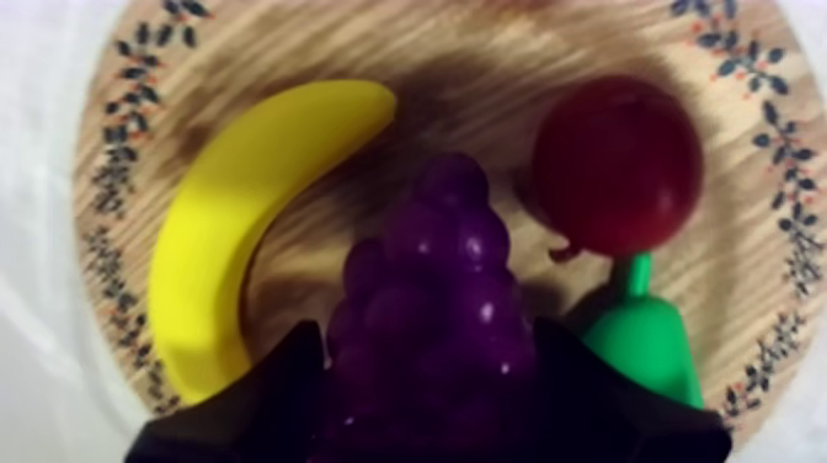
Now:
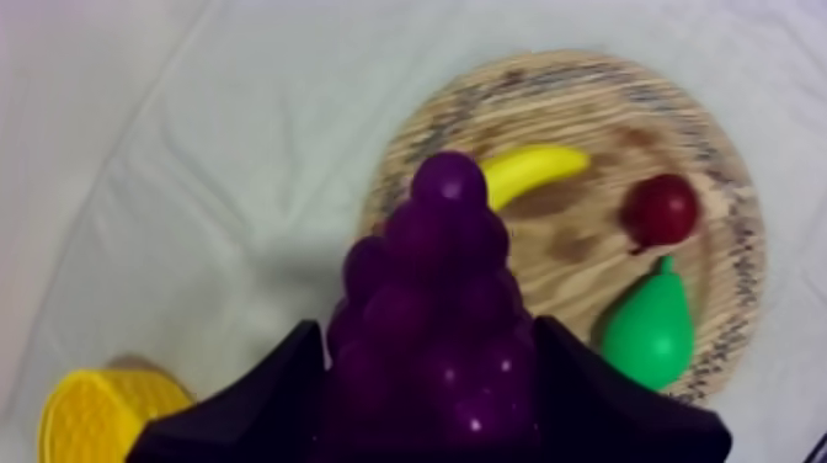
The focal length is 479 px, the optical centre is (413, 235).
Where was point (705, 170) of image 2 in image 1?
[699, 34]
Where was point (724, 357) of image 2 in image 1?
[766, 385]
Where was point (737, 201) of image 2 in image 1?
[776, 91]
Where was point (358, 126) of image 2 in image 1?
[44, 163]
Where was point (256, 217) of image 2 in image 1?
[18, 320]
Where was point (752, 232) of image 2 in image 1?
[812, 150]
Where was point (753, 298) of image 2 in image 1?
[816, 277]
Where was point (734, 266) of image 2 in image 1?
[780, 227]
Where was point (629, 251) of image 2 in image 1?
[552, 253]
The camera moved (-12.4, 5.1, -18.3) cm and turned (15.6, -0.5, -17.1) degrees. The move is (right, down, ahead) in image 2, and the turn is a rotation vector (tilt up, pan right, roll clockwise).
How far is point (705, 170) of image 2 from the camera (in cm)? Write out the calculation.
Match in image 1: (699, 34)
Lens distortion: too large to triangulate
Depth by eye ≈ 31.7 cm
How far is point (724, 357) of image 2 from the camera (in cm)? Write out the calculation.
Match in image 1: (766, 385)
Lens distortion: too large to triangulate
Depth by eye ≈ 31.3 cm
